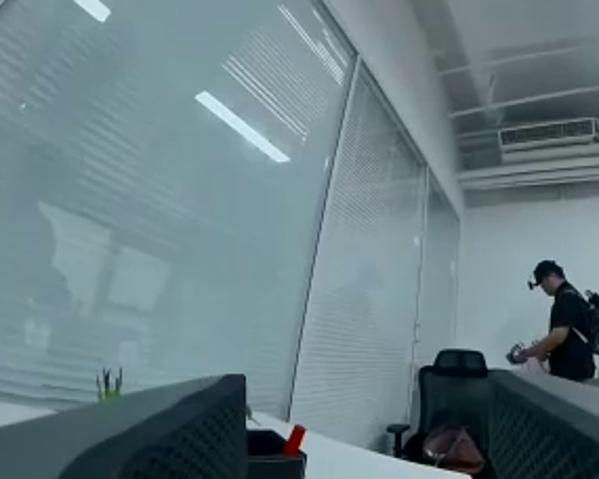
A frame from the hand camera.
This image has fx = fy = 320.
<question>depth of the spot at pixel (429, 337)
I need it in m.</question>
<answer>2.10</answer>
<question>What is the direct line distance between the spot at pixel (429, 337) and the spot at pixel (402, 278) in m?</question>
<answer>0.69</answer>
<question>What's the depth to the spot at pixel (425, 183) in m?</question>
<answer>2.16</answer>
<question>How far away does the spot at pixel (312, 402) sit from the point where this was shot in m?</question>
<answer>1.08</answer>
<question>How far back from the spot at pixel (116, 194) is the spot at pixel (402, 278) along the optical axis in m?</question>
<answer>1.09</answer>
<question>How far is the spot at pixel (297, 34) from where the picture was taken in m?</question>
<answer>1.09</answer>
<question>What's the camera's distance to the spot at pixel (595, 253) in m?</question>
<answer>2.22</answer>
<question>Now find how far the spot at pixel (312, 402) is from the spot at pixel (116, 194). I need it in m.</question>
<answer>0.90</answer>
